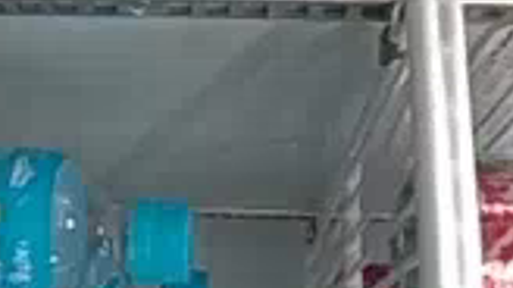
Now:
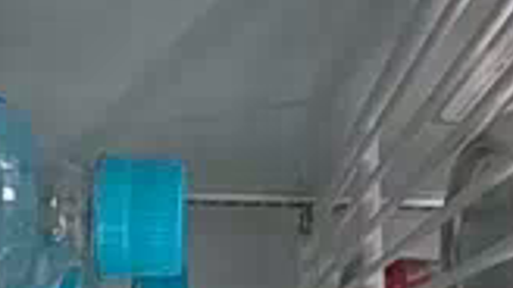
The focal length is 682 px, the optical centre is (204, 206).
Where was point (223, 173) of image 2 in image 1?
[239, 191]
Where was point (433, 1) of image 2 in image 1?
[383, 77]
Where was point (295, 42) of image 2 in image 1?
[289, 95]
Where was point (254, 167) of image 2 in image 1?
[265, 186]
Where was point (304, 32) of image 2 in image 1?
[296, 89]
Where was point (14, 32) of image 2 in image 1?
[71, 89]
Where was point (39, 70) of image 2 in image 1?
[88, 114]
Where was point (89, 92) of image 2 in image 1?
[127, 130]
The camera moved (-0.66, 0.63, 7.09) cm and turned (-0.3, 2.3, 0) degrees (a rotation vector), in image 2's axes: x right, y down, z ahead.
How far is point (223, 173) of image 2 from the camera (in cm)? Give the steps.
Match in image 1: (239, 191)
Lens distortion: small
With the camera's turn undone = (239, 191) rotated by (0.3, -2.3, 0) degrees = (212, 187)
Shift in y = 187 - 173 = 14 px
Pixels from centre = 187 - 206 = -19 px
Depth = (focal length * move down - pixels from centre * move ahead) / shift = (682 * 0.63 - (-19) * 7.09) / 14 = (429.66 - (-134.71)) / 14 = 564.37 / 14 = 40.3 cm
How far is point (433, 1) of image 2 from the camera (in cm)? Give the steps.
Match in image 1: (383, 77)
Lens distortion: small
With the camera's turn undone = (383, 77) rotated by (0.3, -2.3, 0) degrees = (354, 75)
Shift in x = 354 - 433 = -79 px
Pixels from centre = 354 - 204 = 150 px
Depth = (focal length * move right - pixels from centre * move ahead) / shift = (682 * (-0.66) - 150 * 7.09) / (-79) = (-450.12 - 1063.5) / (-79) = -1513.62 / (-79) = 19.2 cm
